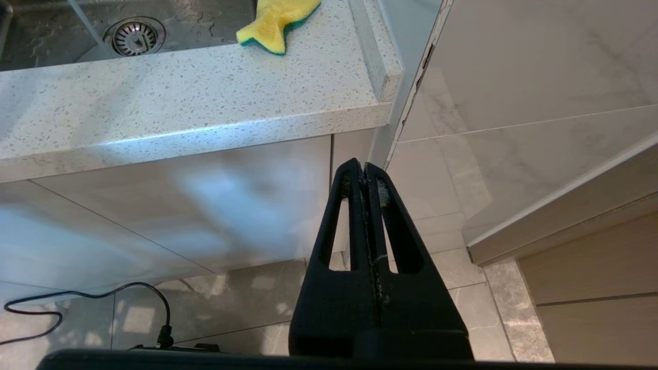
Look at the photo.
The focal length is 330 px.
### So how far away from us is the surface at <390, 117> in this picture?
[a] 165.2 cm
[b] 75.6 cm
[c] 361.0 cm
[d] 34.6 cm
[d]

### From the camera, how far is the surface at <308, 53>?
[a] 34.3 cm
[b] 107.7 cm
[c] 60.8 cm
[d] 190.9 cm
[a]

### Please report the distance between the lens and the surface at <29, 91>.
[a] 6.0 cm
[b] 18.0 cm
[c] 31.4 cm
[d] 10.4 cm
[c]

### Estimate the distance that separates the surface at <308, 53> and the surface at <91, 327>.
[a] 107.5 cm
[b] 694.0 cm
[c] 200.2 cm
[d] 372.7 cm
[a]

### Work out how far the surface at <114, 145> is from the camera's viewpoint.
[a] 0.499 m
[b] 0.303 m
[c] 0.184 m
[b]

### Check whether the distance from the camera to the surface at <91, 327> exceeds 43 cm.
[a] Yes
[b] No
[a]

